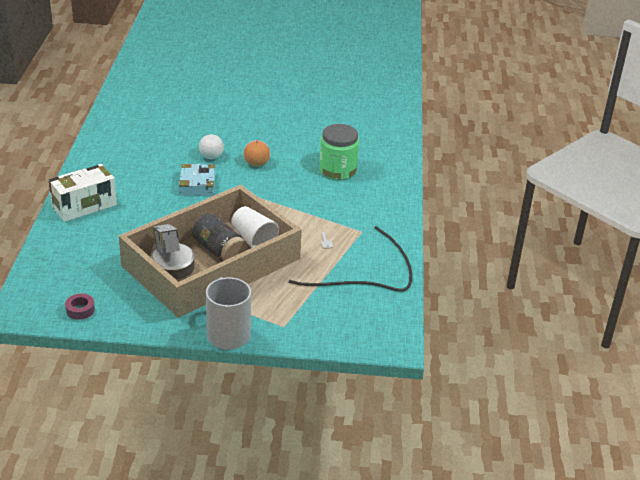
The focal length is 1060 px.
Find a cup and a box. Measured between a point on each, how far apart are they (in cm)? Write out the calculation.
Cup: pixel (254, 226), depth ≈ 209.6 cm
Box: pixel (166, 238), depth ≈ 204.7 cm
Difference across the image ≈ 16.9 cm
Depth difference = 209.6 - 204.7 = 4.9 cm
Total distance = sqrt(difference across the image^2 + depth difference^2) = sqrt(16.9^2 + 4.9^2) = 17.6 cm
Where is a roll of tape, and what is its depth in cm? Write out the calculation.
Position in the image: (80, 311)
Edge pixels: (65, 306), (94, 306)
Size in the image = 94 - 65 = 29 px
Actual size ≈ 5.4 cm
Depth = focal length * actual size / size in the image = 1060 * 5.4 / 29 = 197.4 cm
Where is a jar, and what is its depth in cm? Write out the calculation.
Position in the image: (339, 151)
Edge pixels: (337, 179), (340, 124)
Size in the image = sqrt((340 - 337)^2 + (179 - 124)^2) = 55 px
Actual size ≈ 12.4 cm
Depth = focal length * actual size / size in the image = 1060 * 12.4 / 55 = 239.0 cm
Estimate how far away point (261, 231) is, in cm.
216.1
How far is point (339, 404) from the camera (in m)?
3.076
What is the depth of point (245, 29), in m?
2.998
